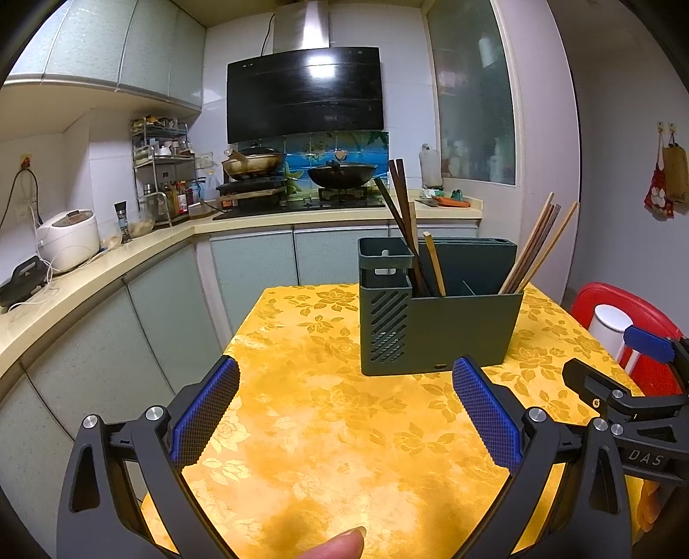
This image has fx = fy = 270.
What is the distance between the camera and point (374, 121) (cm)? Roughly 118.4 centimetres.
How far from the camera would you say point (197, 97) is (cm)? 111.8 centimetres or so.
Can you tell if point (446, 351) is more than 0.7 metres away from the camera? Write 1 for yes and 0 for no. 0
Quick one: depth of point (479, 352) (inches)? Around 12.3 inches.
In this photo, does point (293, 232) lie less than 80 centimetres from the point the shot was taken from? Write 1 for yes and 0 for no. 0
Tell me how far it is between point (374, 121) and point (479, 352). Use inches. About 50.6 inches apart.
